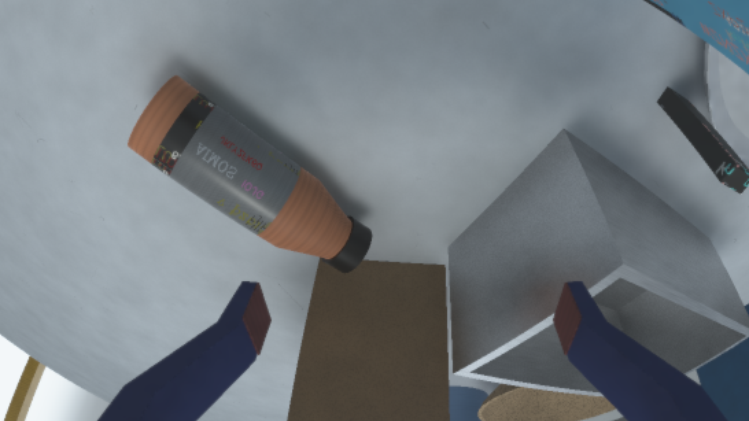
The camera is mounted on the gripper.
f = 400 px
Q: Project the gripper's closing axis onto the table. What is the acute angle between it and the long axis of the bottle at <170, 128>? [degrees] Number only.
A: 45
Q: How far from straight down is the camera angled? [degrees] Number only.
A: 45
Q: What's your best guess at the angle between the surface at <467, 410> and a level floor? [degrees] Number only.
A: 90
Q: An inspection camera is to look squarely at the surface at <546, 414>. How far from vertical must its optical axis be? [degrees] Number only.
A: 48
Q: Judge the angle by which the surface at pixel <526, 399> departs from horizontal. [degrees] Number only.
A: 38
